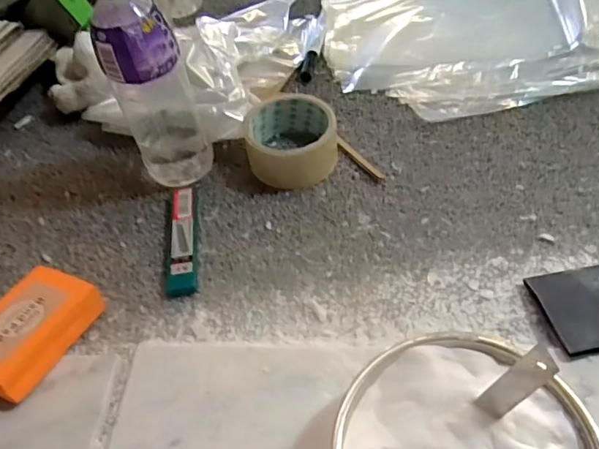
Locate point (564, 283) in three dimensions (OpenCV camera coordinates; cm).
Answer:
(20.8, 4.6, 39.4)

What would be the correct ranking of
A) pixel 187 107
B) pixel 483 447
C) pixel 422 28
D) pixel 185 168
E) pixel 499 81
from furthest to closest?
pixel 422 28
pixel 499 81
pixel 185 168
pixel 187 107
pixel 483 447

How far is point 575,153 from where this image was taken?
0.503m

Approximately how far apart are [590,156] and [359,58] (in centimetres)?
28.5

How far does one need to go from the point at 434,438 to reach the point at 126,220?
1.113ft

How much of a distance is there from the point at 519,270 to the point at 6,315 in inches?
15.75

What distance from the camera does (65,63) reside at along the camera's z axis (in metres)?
0.590

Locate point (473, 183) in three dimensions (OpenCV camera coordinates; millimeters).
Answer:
(167, -39, 486)

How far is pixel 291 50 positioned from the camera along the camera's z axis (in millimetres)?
647

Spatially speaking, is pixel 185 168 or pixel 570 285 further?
pixel 185 168

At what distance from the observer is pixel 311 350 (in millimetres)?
382

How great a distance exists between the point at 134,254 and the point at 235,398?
0.568ft

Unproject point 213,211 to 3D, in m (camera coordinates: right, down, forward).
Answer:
(-0.081, -0.012, 0.491)

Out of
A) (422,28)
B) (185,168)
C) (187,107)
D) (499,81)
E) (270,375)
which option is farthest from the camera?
(422,28)

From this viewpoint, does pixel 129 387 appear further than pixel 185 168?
No

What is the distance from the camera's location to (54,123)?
59.3cm

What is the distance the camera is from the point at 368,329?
15.68 inches

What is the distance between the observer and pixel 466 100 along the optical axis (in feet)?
1.832

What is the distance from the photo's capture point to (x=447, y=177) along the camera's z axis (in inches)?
19.46

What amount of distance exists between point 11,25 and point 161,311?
44.8cm

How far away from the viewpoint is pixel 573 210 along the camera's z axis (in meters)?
0.456

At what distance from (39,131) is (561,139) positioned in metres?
0.562

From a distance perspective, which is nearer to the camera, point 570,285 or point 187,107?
point 570,285
